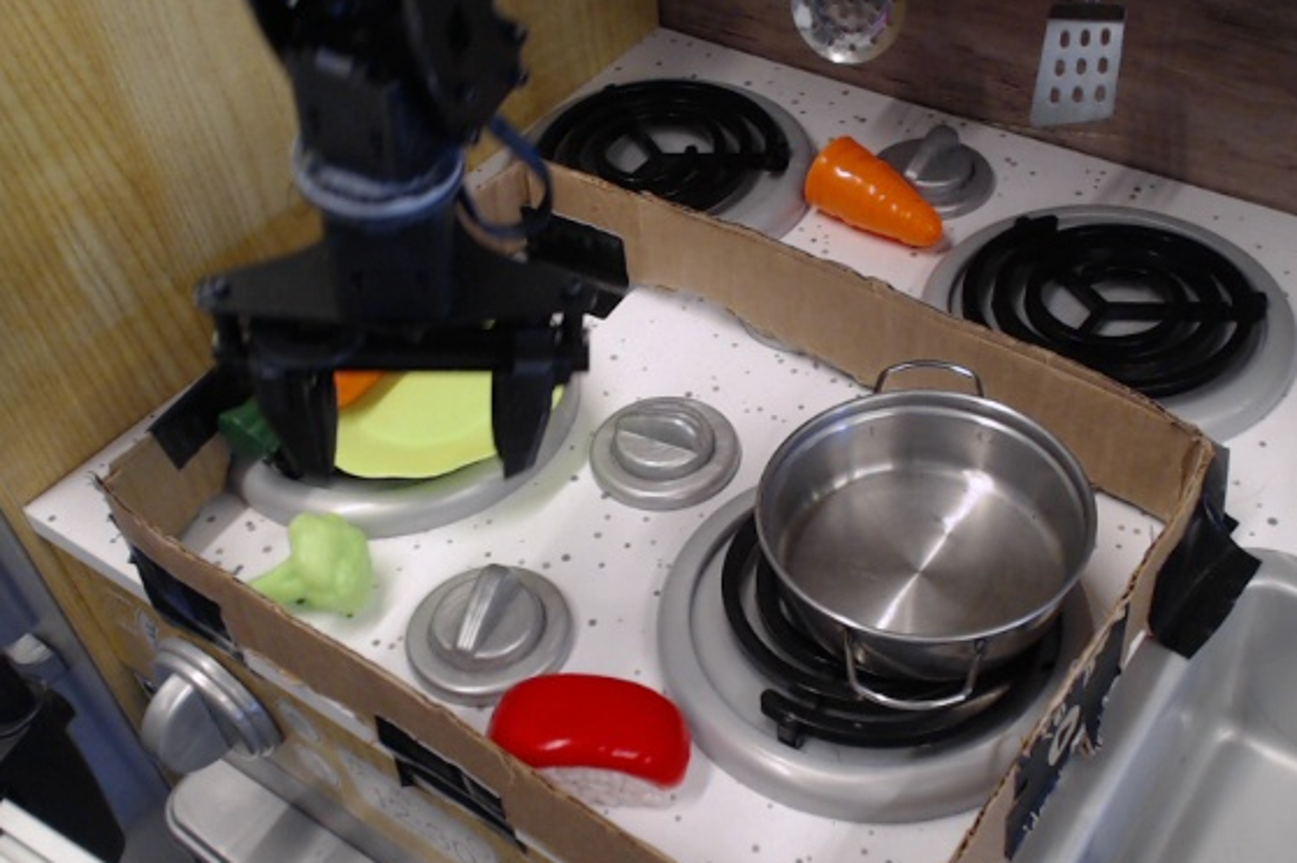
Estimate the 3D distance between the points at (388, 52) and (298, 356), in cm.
10.2
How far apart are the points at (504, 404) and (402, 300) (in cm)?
4.5
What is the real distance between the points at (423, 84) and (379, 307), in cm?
7.6
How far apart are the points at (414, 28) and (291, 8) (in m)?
0.04
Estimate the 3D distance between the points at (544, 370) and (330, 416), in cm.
7.9
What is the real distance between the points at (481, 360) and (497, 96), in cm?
8.2
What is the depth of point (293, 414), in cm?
38.7
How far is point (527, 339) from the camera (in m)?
0.38
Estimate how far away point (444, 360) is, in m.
0.39
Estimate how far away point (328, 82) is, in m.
0.31
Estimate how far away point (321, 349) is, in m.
0.38
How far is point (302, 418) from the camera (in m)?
0.39
